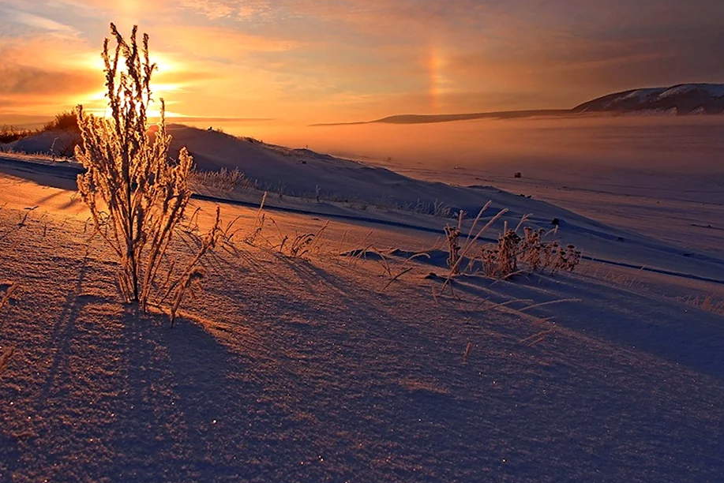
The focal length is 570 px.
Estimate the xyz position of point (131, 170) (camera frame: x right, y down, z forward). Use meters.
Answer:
(-0.85, -0.26, 2.12)

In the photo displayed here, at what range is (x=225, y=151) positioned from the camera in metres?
13.2

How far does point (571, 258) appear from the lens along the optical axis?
5109 mm

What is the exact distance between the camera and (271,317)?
2.09 meters

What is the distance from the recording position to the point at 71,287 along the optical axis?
2057 mm

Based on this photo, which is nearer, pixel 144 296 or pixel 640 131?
pixel 144 296

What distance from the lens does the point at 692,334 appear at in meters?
2.59

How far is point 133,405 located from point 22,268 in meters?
1.12

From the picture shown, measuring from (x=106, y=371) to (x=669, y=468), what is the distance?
4.79 feet

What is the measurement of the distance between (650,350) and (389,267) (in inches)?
53.0

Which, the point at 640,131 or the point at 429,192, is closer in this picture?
the point at 429,192

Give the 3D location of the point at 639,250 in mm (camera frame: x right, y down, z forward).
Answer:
(3997, 132, 8323)

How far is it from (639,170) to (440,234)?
26.8m

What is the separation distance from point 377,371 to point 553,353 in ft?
2.38

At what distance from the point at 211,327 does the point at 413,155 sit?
39688 millimetres

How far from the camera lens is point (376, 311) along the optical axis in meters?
2.31

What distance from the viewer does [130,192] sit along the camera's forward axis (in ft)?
6.96

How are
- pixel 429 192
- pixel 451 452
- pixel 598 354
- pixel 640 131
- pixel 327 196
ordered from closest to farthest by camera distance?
pixel 451 452 → pixel 598 354 → pixel 327 196 → pixel 429 192 → pixel 640 131

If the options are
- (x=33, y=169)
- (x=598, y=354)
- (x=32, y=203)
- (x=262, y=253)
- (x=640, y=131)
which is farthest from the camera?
(x=640, y=131)

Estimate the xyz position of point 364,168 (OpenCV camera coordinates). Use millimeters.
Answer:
(58, -1852, 14570)

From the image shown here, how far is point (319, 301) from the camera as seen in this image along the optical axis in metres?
2.34

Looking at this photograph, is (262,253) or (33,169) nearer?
(262,253)

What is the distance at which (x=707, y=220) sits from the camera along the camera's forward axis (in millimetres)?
13163
